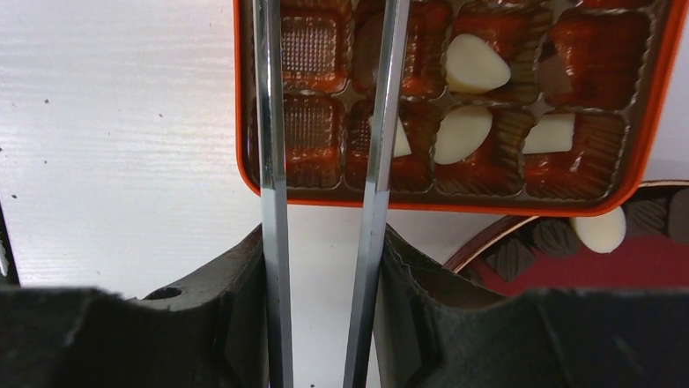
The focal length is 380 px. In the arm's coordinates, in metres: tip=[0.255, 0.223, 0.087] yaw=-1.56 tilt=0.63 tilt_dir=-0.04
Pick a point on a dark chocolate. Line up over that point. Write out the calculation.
Dark chocolate: pixel (685, 205)
Where the gripper would land: (322, 200)
Gap right in the image ≈ 0.208 m
Gap up in the image ≈ -0.015 m
Image right, in the arm's axes = (cos(yaw), sin(yaw)) = (cos(-1.56), sin(-1.56)) = (0.011, -1.000)
Image up, in the arm's axes = (-sin(yaw), cos(yaw)) = (1.000, 0.011)
Move = gap right × image right + gap up × image up = 0.208 × (0.011, -1.000) + (-0.015) × (1.000, 0.011) = (-0.013, -0.208) m
New position = tip + move = (0.255, 0.223) + (-0.013, -0.208) = (0.242, 0.015) m
Distance to move = √((-0.013)² + (-0.208)²) = 0.208 m
Lined up before the move (within 0.02 m)? 0.208 ≥ 0.02, so no
